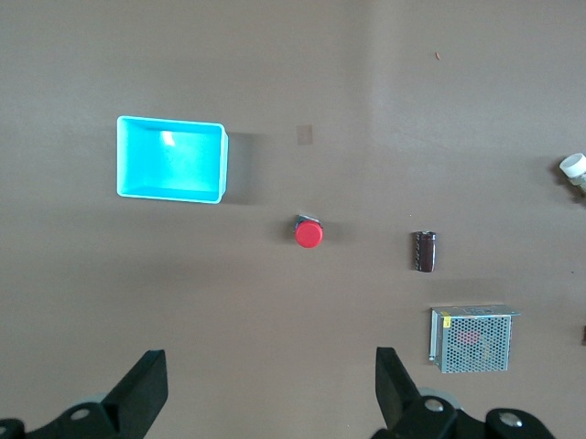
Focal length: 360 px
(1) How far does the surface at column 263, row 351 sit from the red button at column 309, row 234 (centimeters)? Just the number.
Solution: 24.3
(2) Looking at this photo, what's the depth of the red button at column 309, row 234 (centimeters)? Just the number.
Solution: 49.8
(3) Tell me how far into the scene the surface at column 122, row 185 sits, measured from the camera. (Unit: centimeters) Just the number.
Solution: 49.5
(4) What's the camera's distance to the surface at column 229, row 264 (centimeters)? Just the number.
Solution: 58.1
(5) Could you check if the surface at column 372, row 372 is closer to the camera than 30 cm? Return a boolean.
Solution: False
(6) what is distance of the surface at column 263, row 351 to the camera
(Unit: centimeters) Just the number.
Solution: 60.6
